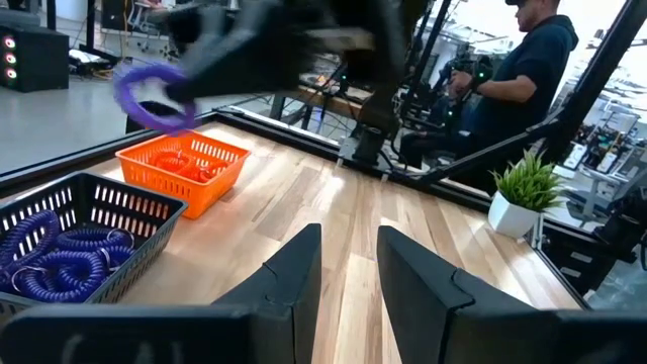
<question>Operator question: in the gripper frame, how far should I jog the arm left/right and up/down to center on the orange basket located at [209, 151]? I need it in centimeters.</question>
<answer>19.2 left, then 6.8 down</answer>
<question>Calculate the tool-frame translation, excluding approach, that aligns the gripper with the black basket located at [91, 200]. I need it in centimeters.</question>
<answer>25.0 left, then 7.2 down</answer>
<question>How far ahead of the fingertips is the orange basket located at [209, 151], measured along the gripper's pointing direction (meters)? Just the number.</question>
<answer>0.397</answer>
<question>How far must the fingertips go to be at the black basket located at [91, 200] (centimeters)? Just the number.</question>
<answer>33.3</answer>
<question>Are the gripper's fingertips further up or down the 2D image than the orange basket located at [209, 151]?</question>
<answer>down</answer>
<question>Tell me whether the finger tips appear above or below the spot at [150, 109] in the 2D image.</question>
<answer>below</answer>
